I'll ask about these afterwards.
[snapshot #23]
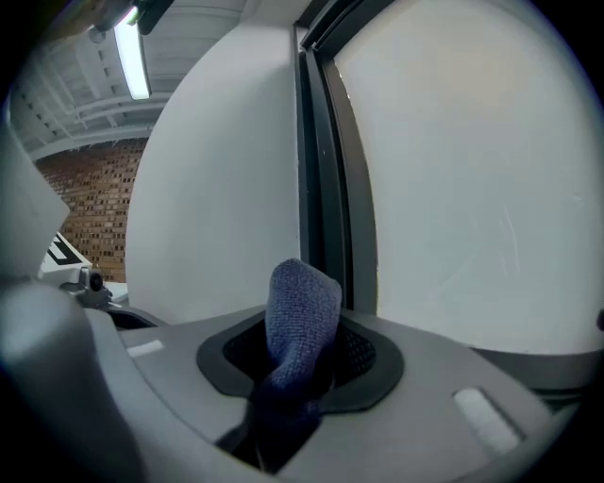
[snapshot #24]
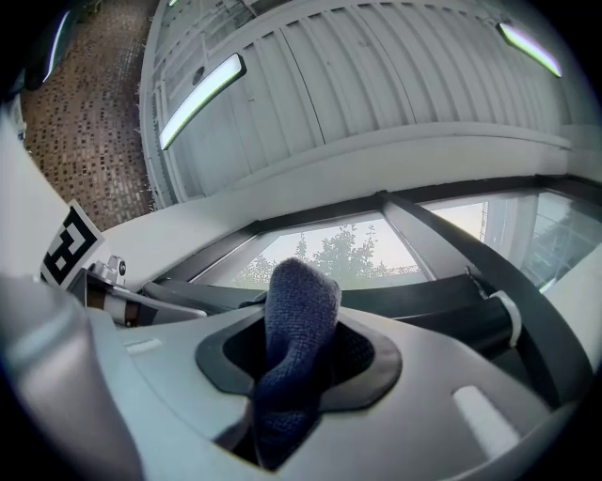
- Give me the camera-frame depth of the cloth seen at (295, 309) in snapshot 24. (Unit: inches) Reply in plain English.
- The cloth seen at (295, 309) in snapshot 24 appears at a camera distance of 2.8 inches.
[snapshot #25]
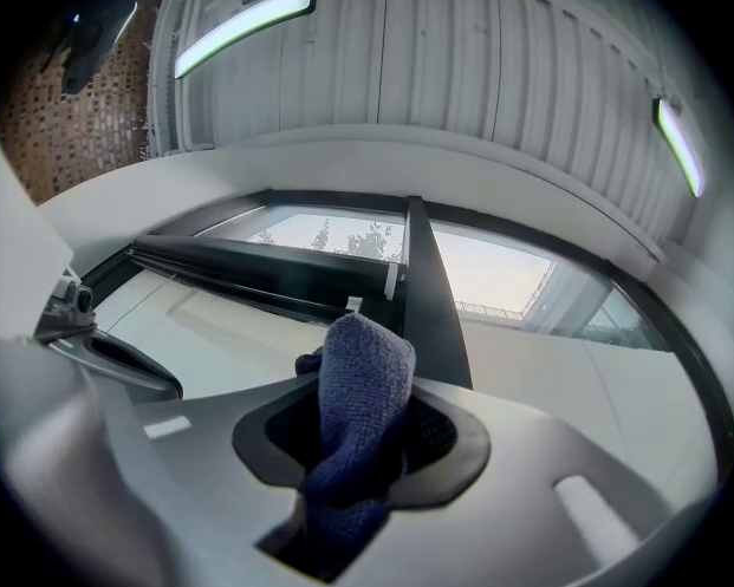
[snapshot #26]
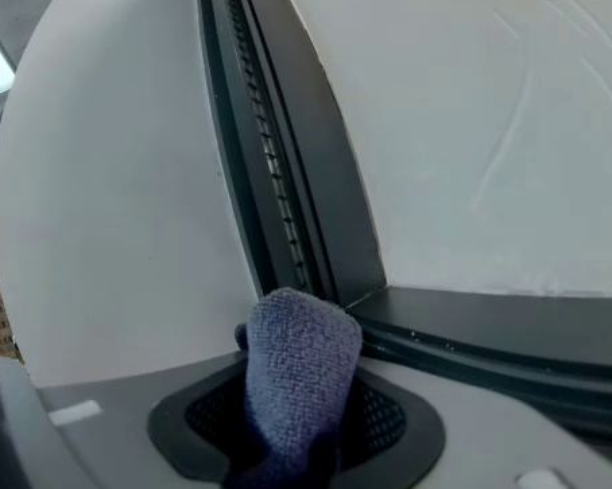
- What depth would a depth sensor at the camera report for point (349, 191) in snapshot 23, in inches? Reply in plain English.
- The estimated depth of point (349, 191) in snapshot 23 from the camera is 7.7 inches.
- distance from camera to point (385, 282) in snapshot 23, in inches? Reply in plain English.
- Along the camera's viewing axis, point (385, 282) in snapshot 23 is 7.8 inches out.
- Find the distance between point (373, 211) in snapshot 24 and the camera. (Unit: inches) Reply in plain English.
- Looking through the camera, point (373, 211) in snapshot 24 is about 29.9 inches away.
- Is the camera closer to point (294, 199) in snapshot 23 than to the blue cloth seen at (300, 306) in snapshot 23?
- no
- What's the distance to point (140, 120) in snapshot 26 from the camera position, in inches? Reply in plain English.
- The estimated depth of point (140, 120) in snapshot 26 from the camera is 6.6 inches.
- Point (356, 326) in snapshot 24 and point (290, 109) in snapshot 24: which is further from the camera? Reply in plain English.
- Between point (356, 326) in snapshot 24 and point (290, 109) in snapshot 24, the object deeper in the scene is point (290, 109) in snapshot 24.
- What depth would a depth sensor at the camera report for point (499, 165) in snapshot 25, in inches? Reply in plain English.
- The distance from the camera to point (499, 165) in snapshot 25 is 27.3 inches.
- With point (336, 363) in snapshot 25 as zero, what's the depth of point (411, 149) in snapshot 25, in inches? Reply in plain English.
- Behind point (336, 363) in snapshot 25, at a greater camera distance, sits point (411, 149) in snapshot 25, by 26.8 inches.
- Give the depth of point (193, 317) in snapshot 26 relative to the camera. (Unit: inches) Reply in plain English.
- Point (193, 317) in snapshot 26 has a depth from the camera of 7.5 inches.
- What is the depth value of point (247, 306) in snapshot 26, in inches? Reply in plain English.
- Point (247, 306) in snapshot 26 appears at a camera distance of 8.4 inches.
